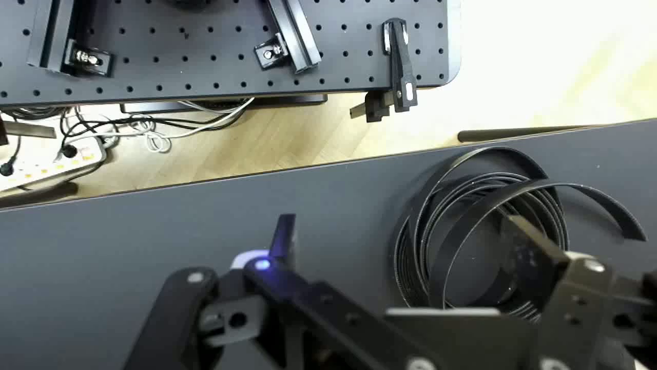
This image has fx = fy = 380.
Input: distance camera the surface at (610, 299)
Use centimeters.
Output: 9.7 cm
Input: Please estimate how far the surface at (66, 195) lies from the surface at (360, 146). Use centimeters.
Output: 98.0 cm
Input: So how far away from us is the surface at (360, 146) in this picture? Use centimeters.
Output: 137.0 cm
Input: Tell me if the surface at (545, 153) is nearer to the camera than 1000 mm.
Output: Yes
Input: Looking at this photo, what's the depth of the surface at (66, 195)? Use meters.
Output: 1.204 m
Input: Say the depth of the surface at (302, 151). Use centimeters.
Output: 133.6 cm
